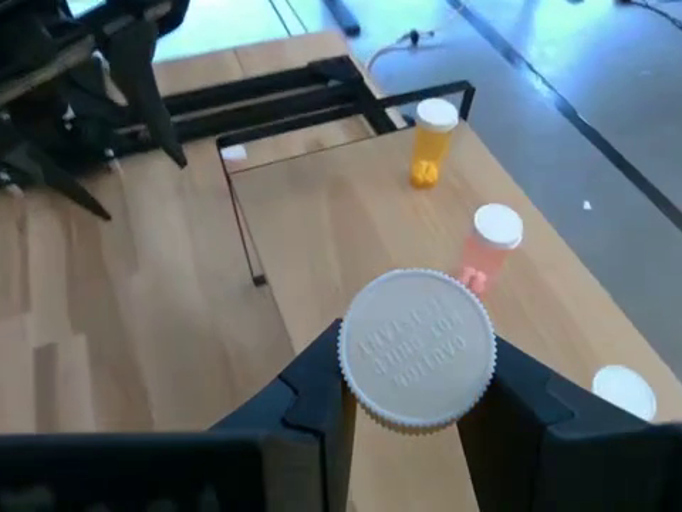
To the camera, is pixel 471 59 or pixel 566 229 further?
pixel 471 59

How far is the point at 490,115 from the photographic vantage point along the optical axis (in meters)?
1.92

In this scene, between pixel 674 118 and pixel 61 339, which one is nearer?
pixel 61 339

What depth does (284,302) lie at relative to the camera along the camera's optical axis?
278 millimetres

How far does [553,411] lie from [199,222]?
18.71 inches

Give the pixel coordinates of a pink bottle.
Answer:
(490, 245)

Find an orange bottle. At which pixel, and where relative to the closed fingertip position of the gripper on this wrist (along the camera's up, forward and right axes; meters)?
[432,142], offset (0.092, 0.187, 0.044)

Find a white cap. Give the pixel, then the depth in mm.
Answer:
(623, 391), 186 mm

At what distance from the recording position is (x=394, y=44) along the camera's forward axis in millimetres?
2204

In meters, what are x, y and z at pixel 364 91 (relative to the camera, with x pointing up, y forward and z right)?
(0.217, 0.606, 0.032)

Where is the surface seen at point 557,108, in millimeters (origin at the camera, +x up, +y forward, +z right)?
(640, 1953, 944)

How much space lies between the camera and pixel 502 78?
81.44 inches

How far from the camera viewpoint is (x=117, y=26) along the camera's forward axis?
263 mm

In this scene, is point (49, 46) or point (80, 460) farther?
point (49, 46)

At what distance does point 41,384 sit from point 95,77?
1.292 feet

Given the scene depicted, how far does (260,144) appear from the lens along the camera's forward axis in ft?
1.86

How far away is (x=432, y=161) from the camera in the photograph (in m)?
0.31

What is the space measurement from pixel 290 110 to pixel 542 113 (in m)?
1.69

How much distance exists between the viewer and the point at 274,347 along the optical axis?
1.364 feet

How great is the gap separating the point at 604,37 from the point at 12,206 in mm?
2688
